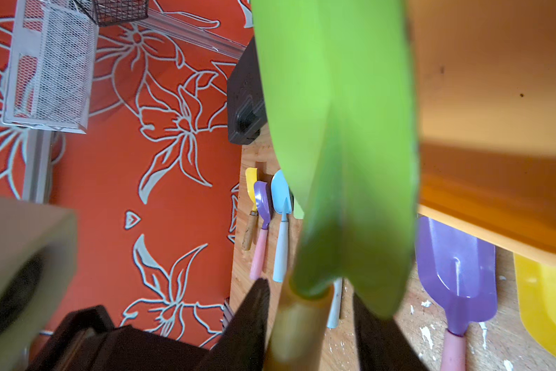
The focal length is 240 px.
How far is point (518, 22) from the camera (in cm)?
21.1
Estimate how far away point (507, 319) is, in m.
0.202
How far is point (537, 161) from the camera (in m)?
0.194
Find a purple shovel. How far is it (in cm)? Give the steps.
Pixel: (456, 257)
Edge pixels: (429, 294), (496, 291)
Size in pixels = √((496 - 429)² + (294 - 291)²) = 67 px
Physical size ≈ 6.2 cm
Depth = focal length · physical size / size in pixels = 240 · 6.2 / 67 = 22.2 cm
